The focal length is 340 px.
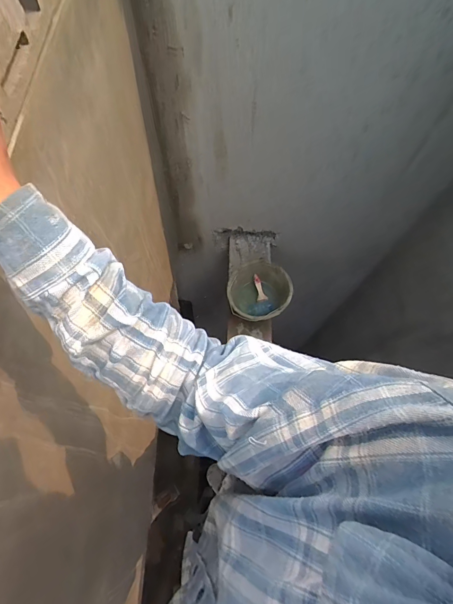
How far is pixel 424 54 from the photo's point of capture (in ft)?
2.729

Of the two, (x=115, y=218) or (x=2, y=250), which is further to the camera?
(x=115, y=218)

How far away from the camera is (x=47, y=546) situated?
1.669 ft

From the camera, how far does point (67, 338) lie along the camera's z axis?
0.260 meters

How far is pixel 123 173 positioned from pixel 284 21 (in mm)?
537

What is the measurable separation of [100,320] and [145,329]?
3.7 cm

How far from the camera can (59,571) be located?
1.772 feet

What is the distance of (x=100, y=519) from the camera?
2.293ft

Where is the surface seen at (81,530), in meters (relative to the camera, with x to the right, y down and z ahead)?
(-0.260, 0.409, 0.614)

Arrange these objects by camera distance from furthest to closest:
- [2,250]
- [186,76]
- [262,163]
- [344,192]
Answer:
[344,192], [262,163], [186,76], [2,250]

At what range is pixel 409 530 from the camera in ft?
0.532

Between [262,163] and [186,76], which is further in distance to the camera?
[262,163]

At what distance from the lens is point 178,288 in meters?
1.955

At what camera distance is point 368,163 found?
1.193m

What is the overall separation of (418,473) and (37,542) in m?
0.542

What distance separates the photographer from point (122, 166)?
791 millimetres

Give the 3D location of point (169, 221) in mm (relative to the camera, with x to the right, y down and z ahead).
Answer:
(-265, -376, 1597)

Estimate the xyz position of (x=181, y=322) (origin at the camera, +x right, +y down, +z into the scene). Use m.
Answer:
(-0.040, 0.018, 0.308)

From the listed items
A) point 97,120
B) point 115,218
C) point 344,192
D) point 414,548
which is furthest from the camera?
point 344,192

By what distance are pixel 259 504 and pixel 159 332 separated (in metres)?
0.147

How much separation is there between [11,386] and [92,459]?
1.055 feet

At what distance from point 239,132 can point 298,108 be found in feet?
0.620

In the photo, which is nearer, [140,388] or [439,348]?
[140,388]
